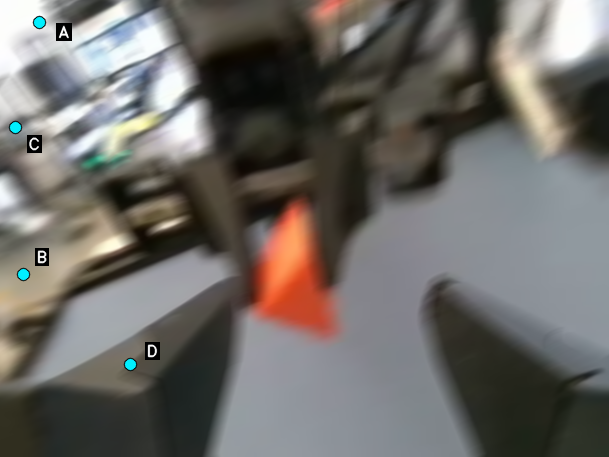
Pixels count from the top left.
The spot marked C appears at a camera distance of 4.31 m.
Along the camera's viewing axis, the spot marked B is 3.66 m out.
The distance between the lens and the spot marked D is 0.06 m.
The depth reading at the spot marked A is 4.22 m.
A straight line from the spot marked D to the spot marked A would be 5.44 m long.
